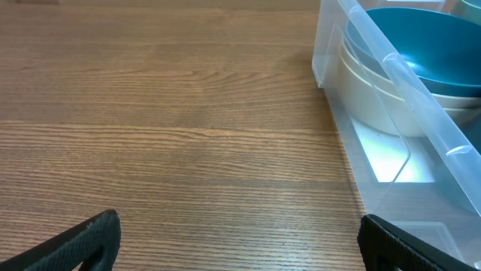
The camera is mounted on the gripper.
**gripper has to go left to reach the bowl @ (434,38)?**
no

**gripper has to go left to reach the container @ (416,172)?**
no

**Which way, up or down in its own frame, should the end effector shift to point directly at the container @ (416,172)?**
The gripper should go down.

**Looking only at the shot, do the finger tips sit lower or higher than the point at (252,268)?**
The finger tips are higher in the shot.

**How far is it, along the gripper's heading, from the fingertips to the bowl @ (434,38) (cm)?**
Close to 26.4 cm.

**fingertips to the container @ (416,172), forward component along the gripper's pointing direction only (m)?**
0.145 m along the approach axis.

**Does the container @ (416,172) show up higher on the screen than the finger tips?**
Yes.

